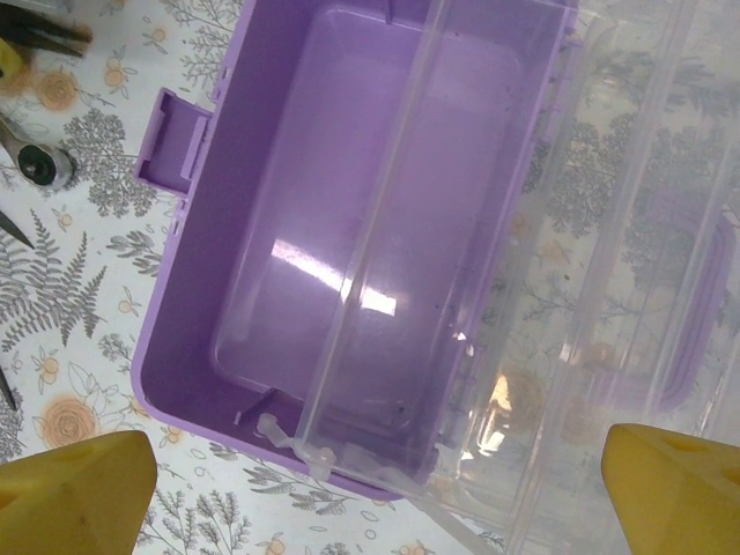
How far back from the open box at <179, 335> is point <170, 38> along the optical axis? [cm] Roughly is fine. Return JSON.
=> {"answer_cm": 5}
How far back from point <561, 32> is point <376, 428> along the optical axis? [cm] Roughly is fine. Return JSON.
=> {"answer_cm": 7}
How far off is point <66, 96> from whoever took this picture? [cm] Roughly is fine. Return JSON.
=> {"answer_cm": 31}
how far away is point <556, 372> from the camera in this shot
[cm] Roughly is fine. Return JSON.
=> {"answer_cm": 27}
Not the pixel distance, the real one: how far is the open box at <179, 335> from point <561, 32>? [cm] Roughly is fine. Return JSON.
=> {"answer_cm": 25}
